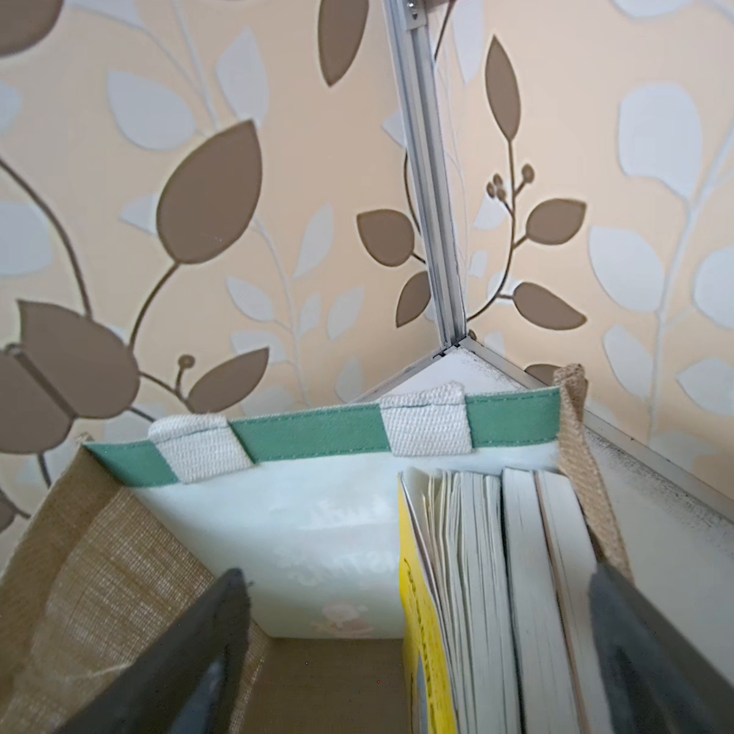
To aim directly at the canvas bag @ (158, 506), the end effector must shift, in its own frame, down.
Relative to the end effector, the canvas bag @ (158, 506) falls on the left.
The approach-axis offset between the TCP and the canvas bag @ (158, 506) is 11.0 centimetres.
